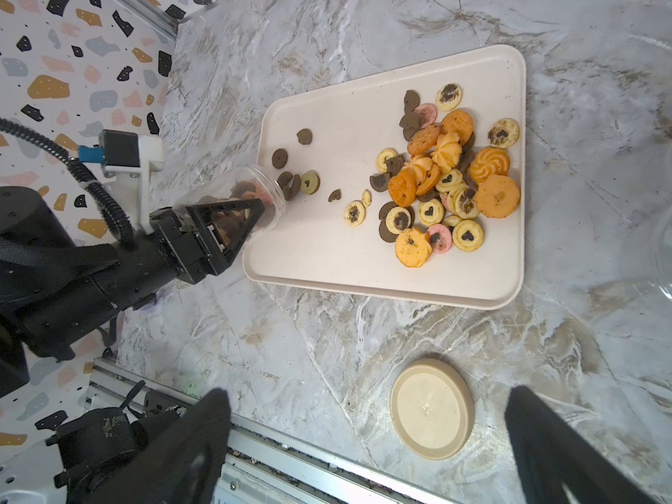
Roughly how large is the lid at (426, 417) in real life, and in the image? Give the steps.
Real size: about 8.7 cm
Opposite edges: (408, 447), (456, 370)
Size in the image = sqrt((456 - 408)^2 + (447 - 370)^2) = 91 px
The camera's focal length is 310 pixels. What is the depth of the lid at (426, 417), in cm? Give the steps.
Depth = focal length * real size / size in the image = 310 * 8.7 / 91 = 29.6 cm
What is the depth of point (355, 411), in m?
0.352
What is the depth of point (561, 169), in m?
0.298
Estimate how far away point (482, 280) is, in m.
0.311
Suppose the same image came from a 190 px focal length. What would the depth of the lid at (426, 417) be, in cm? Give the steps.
Depth = focal length * real size / size in the image = 190 * 8.7 / 91 = 18.2 cm
